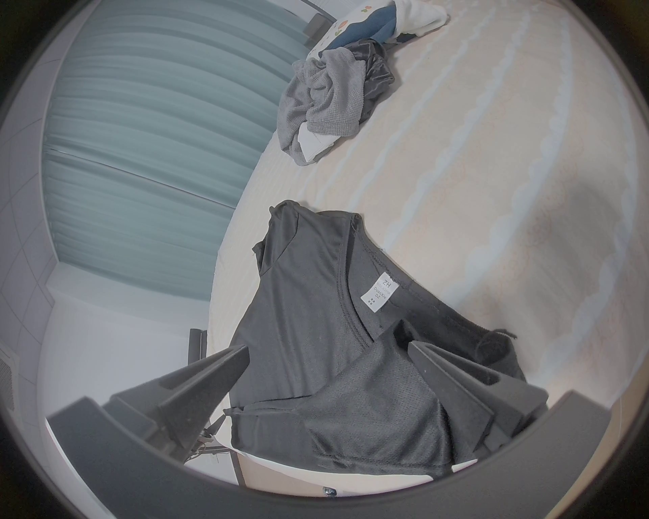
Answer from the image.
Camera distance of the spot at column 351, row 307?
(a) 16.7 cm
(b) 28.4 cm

(a)

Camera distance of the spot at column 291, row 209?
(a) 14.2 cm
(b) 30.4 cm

(b)

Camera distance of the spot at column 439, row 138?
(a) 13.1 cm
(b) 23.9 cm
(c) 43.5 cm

(a)

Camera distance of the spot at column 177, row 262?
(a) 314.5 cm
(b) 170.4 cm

(b)

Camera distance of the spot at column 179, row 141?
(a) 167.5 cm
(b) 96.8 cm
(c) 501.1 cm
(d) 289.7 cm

(b)

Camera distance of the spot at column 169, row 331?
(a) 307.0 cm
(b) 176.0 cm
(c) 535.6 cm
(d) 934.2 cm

(b)

